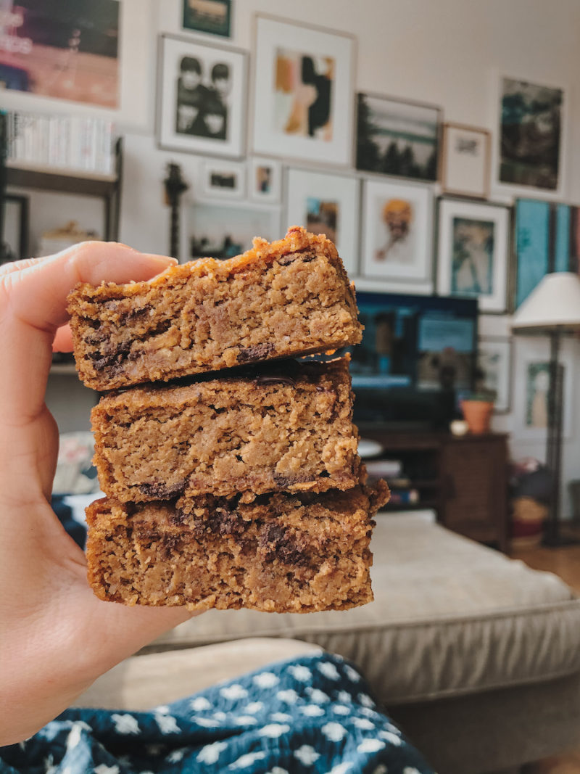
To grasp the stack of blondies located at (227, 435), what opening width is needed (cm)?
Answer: roughly 6.0 cm
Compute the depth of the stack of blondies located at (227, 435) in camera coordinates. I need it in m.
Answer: That's 0.182 m.
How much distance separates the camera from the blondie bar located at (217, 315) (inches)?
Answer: That's 7.0 in.
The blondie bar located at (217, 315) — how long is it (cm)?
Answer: I'd guess 6.5 cm.
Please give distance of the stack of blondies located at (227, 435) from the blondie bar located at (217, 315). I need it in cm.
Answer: ~2.8 cm
